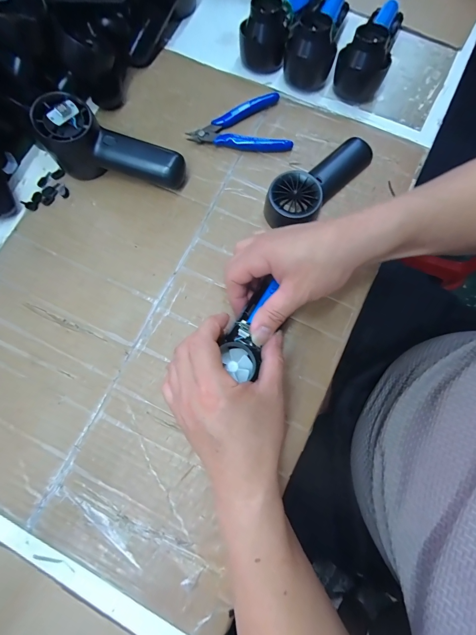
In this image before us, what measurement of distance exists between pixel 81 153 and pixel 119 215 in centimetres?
6.9

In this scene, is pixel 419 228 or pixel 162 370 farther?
pixel 162 370

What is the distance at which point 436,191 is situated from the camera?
0.231 meters

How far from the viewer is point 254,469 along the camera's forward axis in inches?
8.00

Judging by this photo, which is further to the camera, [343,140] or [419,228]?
[343,140]

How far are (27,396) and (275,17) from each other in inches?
19.83

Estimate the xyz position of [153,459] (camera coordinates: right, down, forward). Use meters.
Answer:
(-0.081, 0.135, 0.269)

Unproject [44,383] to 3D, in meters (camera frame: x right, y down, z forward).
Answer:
(-0.197, 0.068, 0.287)

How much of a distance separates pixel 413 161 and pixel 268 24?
23.5 cm

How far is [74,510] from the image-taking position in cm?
26.0

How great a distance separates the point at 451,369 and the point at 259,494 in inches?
8.73

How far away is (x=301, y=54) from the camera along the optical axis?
0.331 metres

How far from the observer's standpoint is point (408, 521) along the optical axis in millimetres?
244

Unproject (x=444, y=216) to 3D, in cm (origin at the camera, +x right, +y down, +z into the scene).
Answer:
(16.3, -7.9, 22.2)

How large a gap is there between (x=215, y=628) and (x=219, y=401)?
0.207 meters

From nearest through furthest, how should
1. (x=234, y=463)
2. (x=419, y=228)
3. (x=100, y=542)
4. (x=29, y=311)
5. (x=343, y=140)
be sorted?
(x=234, y=463), (x=419, y=228), (x=100, y=542), (x=29, y=311), (x=343, y=140)

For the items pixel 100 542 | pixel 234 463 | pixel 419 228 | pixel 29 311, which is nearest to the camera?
pixel 234 463

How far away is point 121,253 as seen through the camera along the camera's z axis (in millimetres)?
315

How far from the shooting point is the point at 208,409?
0.206 metres

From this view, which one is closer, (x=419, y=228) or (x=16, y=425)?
(x=419, y=228)

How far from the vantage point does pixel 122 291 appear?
0.305 meters

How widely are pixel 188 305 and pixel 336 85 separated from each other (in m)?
0.340

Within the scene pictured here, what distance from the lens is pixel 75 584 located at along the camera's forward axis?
0.811 ft
